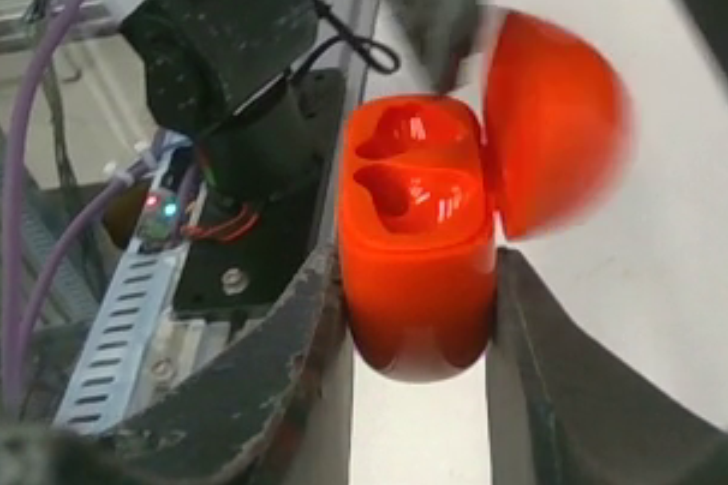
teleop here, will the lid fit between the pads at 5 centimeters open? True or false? True
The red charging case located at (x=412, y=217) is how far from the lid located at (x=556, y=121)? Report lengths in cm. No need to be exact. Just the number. 2
